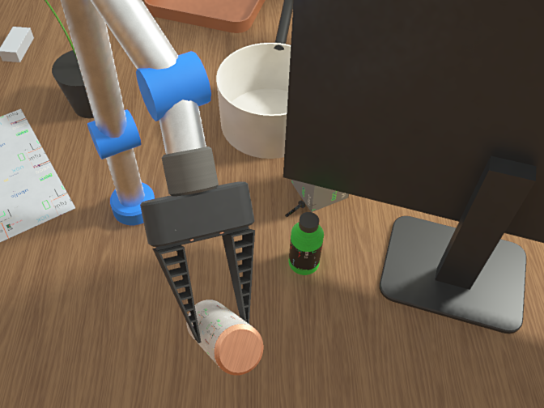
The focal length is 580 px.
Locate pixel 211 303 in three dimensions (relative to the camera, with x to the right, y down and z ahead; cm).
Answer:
(-7.2, 11.9, 69.1)

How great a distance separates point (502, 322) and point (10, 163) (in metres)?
0.898

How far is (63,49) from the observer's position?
50.59 inches

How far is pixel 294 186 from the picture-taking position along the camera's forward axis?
1062 millimetres

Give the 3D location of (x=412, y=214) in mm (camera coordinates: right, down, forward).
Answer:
(246, 19, 1031)

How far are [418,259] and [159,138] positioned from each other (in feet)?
1.748

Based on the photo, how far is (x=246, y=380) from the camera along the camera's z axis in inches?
33.23

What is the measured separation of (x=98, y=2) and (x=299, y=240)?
0.452 m

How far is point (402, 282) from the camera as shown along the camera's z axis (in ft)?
3.075

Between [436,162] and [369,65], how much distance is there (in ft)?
0.568

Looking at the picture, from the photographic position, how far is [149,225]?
60.8 centimetres

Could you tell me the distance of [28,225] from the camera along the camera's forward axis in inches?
39.27

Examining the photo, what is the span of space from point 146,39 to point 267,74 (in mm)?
614

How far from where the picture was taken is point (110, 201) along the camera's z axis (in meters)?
0.993

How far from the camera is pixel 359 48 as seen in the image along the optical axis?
67.6cm

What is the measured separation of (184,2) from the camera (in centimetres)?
139.6

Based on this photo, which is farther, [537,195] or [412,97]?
[537,195]

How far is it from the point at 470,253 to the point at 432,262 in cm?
10.5

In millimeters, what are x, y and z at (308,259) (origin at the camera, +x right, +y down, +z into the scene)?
(57, 87, 914)
